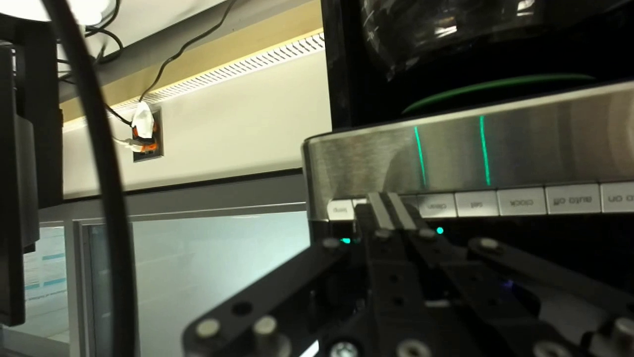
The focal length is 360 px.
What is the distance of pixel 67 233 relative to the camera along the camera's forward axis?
3.423 feet

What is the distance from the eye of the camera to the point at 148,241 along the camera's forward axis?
106.2 centimetres

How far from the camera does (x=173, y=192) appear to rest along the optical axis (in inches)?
33.45

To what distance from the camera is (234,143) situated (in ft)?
2.511

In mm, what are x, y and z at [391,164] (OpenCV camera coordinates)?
(35, -7, 173)

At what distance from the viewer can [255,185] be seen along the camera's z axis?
72.6 centimetres

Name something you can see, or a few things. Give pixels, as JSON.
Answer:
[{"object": "silver band", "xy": [455, 153]}]

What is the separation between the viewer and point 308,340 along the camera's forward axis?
11.0 cm

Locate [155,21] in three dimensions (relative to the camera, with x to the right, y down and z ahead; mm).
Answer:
(-349, -342, 788)

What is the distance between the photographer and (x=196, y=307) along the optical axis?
0.968 meters

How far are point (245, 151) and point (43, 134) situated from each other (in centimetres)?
36.3

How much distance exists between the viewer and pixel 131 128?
0.865m

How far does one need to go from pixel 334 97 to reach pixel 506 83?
11.2 centimetres

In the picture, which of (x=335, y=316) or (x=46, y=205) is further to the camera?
(x=46, y=205)

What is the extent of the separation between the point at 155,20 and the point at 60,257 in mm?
835

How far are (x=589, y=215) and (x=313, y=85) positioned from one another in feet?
1.899

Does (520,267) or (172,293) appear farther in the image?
(172,293)

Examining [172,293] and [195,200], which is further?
[172,293]
